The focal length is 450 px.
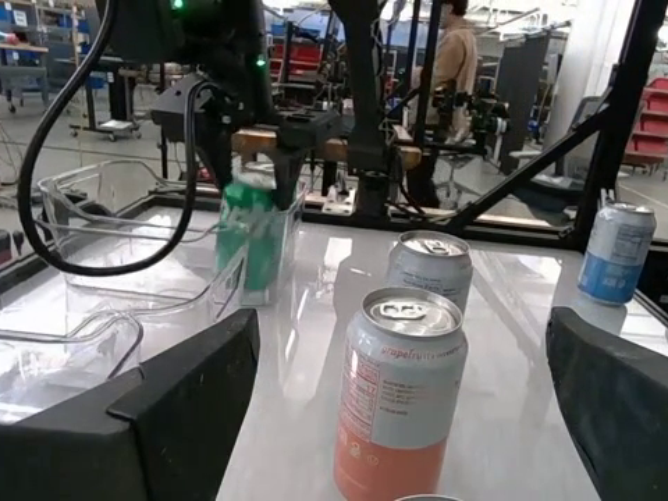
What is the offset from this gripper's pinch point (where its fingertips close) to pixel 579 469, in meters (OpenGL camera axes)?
(0.153, -0.132, -0.189)

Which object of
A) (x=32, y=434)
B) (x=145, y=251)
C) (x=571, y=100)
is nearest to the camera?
(x=32, y=434)

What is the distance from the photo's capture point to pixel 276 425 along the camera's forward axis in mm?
326

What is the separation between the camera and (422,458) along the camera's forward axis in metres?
0.242

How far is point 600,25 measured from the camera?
3.202m

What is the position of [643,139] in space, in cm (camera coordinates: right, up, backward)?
(263.8, 94.5, -364.7)

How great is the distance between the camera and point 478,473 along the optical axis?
0.958ft

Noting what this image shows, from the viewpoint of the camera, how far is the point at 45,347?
0.393 meters

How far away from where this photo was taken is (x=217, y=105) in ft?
1.259

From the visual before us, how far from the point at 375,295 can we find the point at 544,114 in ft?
13.188

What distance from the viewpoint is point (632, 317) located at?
515 mm

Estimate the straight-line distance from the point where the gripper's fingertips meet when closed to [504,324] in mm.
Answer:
411

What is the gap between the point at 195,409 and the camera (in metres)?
0.076

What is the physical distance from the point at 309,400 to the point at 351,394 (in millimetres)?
120

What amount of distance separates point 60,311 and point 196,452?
44.3 centimetres

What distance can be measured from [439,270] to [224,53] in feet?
0.798

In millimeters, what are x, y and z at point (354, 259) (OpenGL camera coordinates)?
(29, -12, -621)

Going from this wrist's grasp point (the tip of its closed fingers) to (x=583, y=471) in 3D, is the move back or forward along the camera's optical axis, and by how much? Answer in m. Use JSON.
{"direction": "forward", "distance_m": 0.188}

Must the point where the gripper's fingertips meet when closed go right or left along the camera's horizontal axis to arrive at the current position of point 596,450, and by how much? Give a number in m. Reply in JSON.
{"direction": "right", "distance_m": 0.032}

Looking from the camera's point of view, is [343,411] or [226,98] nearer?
[343,411]

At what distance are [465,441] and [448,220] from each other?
0.499m

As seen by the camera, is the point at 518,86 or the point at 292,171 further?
the point at 518,86

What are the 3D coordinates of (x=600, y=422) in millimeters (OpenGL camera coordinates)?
(50, -32, -80)

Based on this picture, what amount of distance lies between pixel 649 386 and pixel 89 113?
4.701m

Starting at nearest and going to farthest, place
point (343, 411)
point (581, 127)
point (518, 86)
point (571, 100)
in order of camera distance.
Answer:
point (343, 411), point (581, 127), point (518, 86), point (571, 100)

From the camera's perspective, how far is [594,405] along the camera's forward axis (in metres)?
0.081

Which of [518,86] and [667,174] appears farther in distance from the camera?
[667,174]
